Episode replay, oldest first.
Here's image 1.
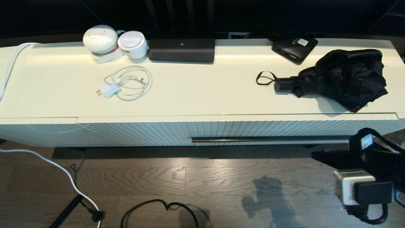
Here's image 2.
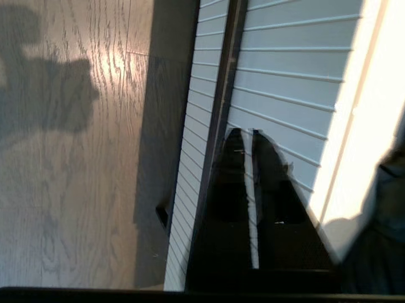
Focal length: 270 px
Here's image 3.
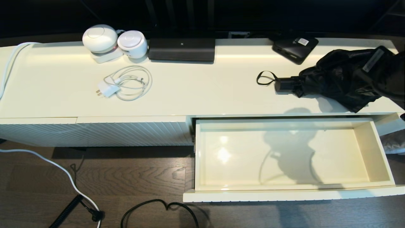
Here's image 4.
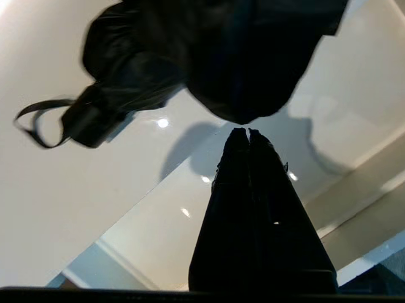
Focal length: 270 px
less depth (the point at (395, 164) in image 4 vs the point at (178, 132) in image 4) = point at (178, 132) in image 4
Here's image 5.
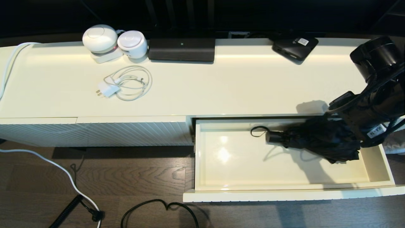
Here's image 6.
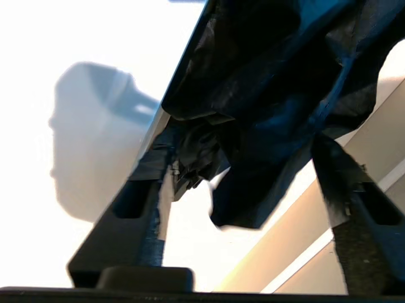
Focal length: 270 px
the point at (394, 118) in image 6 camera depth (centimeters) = 22.1
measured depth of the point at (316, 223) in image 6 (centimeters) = 26.1
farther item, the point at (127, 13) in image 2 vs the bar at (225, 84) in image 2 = point at (127, 13) in image 2
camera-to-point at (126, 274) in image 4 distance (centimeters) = 44.2
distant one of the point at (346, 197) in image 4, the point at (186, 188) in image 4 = point at (186, 188) in image 4
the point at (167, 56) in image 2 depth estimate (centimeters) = 55.2
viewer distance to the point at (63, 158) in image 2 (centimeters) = 53.4
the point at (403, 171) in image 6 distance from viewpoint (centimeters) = 20.3
